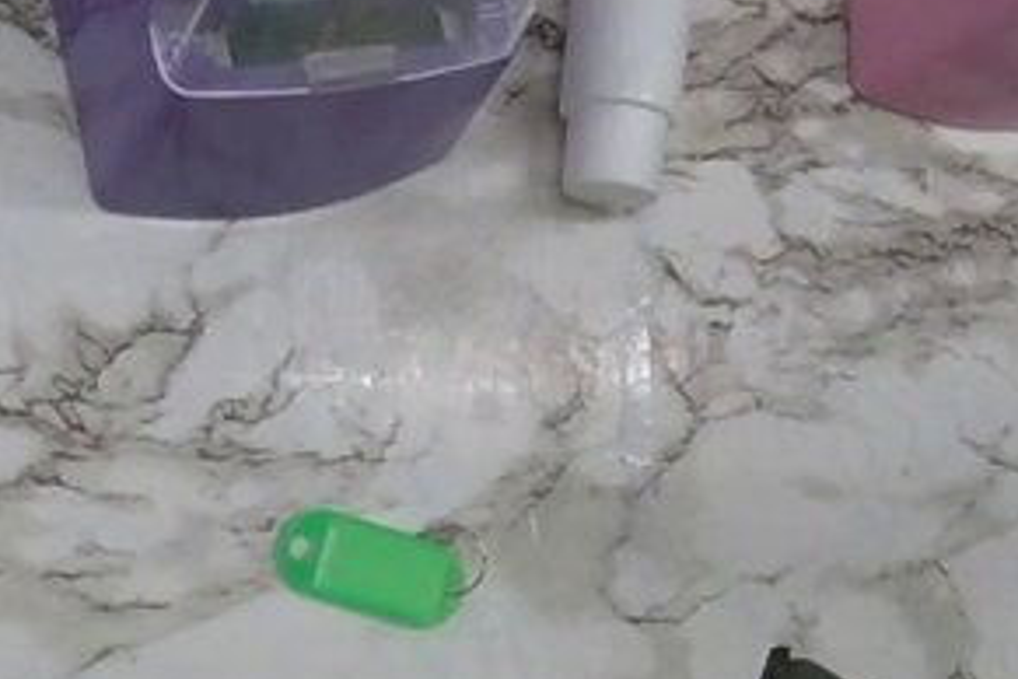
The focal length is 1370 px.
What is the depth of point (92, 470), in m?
0.324
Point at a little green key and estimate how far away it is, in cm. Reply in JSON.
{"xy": [397, 575], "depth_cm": 34.4}
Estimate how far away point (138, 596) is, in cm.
32.7
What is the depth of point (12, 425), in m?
0.317
